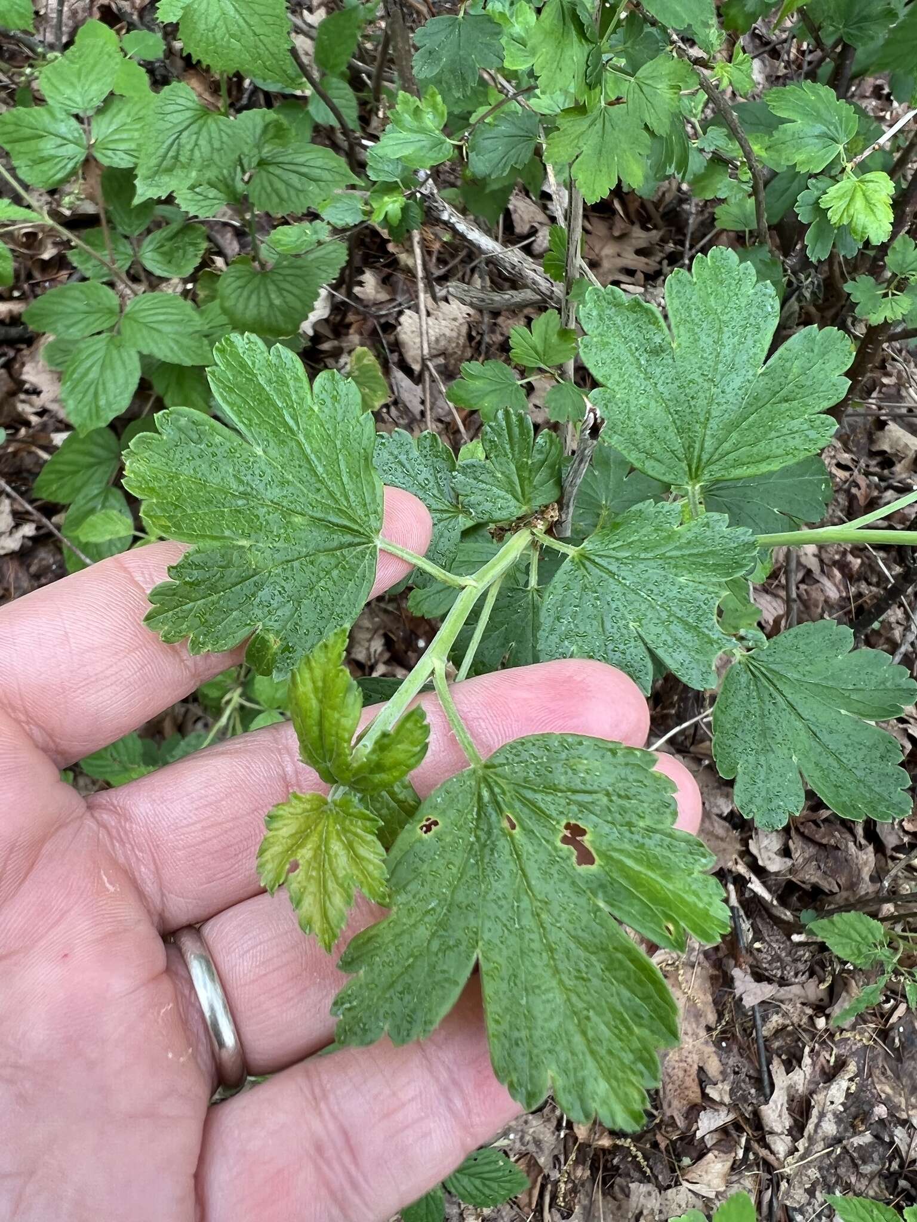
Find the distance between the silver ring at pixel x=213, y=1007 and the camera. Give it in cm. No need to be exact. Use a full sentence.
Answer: From the look of it, the silver ring at pixel x=213, y=1007 is 15 cm from the camera.
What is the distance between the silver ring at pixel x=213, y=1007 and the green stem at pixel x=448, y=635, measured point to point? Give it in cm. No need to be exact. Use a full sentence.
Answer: The segment joining the silver ring at pixel x=213, y=1007 and the green stem at pixel x=448, y=635 has a length of 6 cm.
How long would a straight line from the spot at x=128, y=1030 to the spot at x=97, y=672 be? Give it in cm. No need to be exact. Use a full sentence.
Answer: Between the spot at x=128, y=1030 and the spot at x=97, y=672, the distance is 5 cm.
